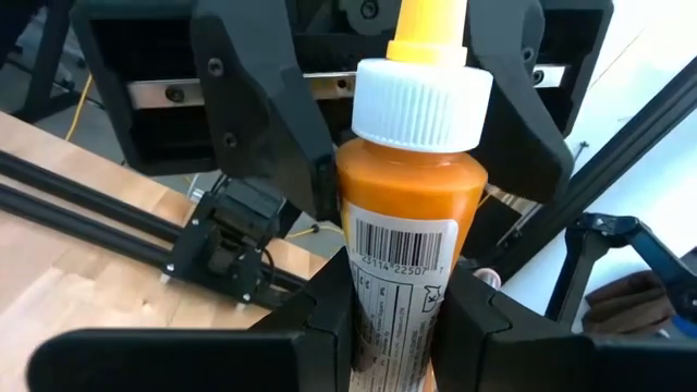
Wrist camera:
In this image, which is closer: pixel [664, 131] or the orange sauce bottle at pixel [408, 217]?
The orange sauce bottle at pixel [408, 217].
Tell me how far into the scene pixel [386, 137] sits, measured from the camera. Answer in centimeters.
Roughly 6.7 cm.
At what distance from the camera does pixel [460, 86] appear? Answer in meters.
Roughly 0.062 m.
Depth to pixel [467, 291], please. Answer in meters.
Roughly 0.075 m.
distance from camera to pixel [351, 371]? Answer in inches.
Roughly 3.7 in.
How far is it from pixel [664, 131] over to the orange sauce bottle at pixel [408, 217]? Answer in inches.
Roughly 20.3 in.
